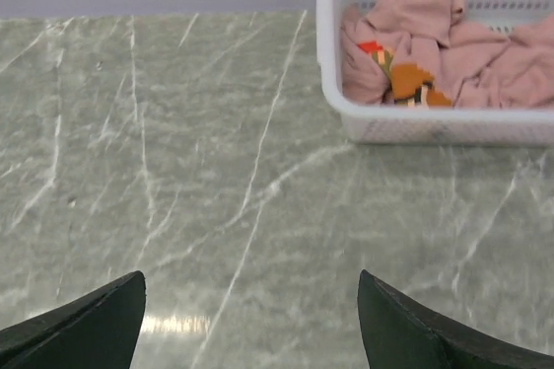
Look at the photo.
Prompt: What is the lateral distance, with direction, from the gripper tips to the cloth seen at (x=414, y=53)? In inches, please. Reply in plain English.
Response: The horizontal offset in the image from the tool tip to the cloth seen at (x=414, y=53) is 6.7 inches right.

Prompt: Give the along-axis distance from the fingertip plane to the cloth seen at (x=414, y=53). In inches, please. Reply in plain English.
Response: To be level with the cloth seen at (x=414, y=53), the gripper must still advance 13.6 inches.

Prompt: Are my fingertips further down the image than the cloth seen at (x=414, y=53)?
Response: Yes.

